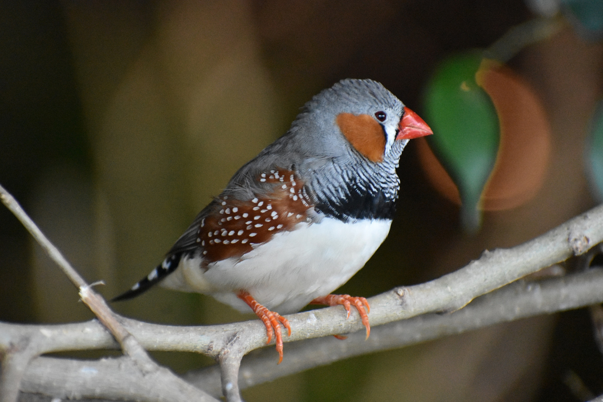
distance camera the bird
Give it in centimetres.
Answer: 22 cm
